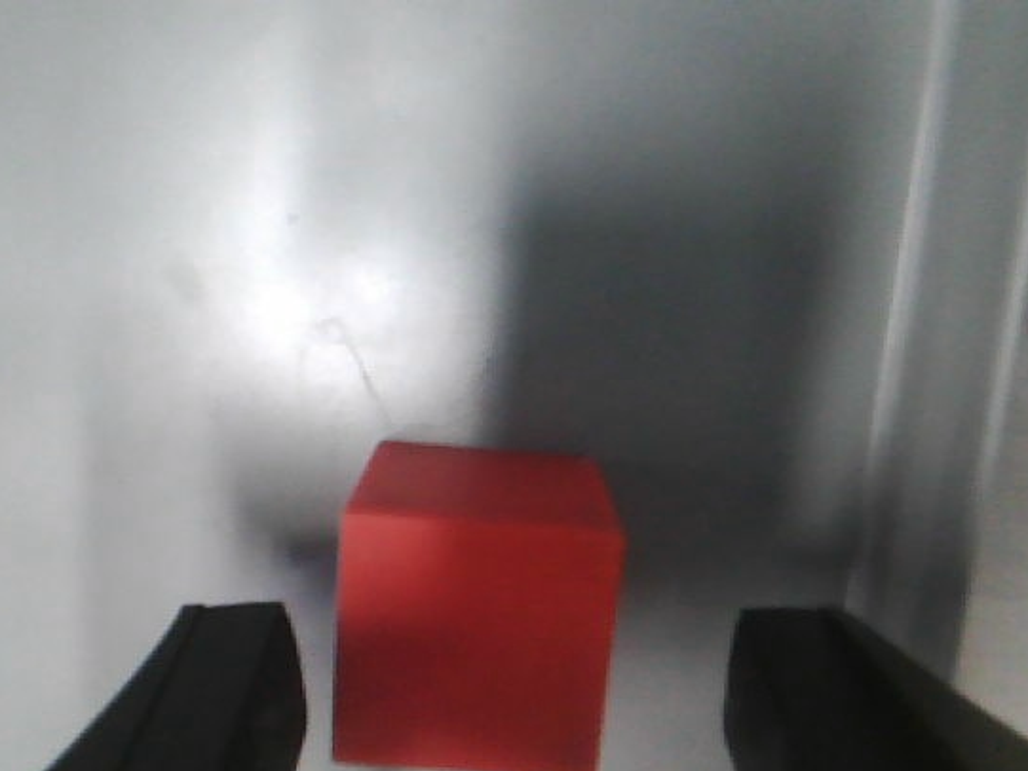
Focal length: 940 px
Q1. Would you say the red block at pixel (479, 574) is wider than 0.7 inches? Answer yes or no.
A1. yes

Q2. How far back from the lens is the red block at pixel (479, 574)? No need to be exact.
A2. 4 inches

